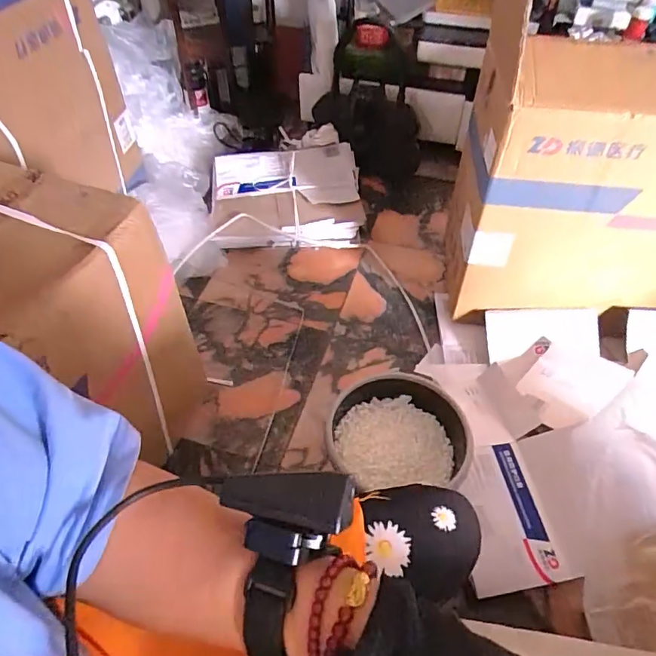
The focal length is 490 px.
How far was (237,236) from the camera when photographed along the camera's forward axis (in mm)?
1365

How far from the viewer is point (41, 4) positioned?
90.2cm

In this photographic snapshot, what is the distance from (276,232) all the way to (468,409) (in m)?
0.710

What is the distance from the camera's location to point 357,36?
142.9cm

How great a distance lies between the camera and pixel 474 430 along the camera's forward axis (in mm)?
1006

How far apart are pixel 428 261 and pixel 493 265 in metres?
0.307

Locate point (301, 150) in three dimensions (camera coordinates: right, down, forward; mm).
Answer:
(-79, -540, 1476)

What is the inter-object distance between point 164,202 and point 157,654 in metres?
1.188

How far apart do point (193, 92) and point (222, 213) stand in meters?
0.461

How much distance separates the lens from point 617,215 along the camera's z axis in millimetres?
987

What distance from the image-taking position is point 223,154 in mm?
1496

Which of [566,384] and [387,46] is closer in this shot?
[566,384]

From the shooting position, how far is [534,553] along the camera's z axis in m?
0.864

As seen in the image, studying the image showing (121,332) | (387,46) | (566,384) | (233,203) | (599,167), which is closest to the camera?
(121,332)

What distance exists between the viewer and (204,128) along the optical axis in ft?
5.227

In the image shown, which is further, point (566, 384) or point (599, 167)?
point (566, 384)

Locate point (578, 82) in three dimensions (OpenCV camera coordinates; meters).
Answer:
(0.476, -0.466, 0.922)

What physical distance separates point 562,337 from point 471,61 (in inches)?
34.52

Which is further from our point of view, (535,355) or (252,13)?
(252,13)

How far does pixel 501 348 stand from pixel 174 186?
988mm

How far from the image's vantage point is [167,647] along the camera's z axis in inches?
14.06

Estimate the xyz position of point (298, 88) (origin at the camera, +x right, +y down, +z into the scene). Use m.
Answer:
(-0.102, -0.822, 1.667)

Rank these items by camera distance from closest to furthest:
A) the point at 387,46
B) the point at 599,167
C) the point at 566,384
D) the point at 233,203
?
the point at 599,167
the point at 566,384
the point at 233,203
the point at 387,46
